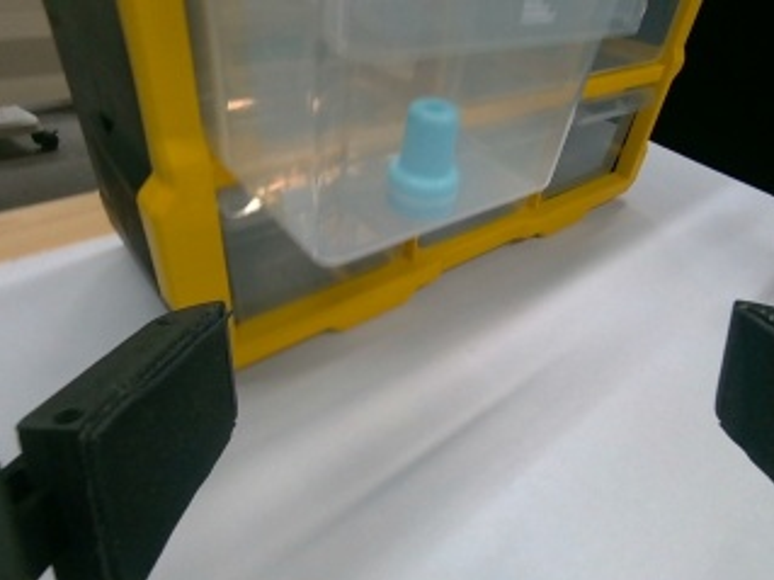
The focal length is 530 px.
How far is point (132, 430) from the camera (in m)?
0.064
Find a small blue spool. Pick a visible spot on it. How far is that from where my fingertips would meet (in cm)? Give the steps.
Where the fingertips would meet: pixel (462, 326), depth ≈ 11.4 cm
Small blue spool: pixel (423, 168), depth ≈ 16.7 cm
Forward = object depth − fingertip depth = 16.7 − 11.4 = 5.3 cm
Right of the fingertips ≈ -0.8 cm
Down from the fingertips ≈ -4.6 cm
Straight-line distance = √(forward² + right² + down²) = √(5.3² + (-0.8)² + (-4.6)²) = 7.1 cm
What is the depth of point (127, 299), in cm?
30.7
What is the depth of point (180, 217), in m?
0.199
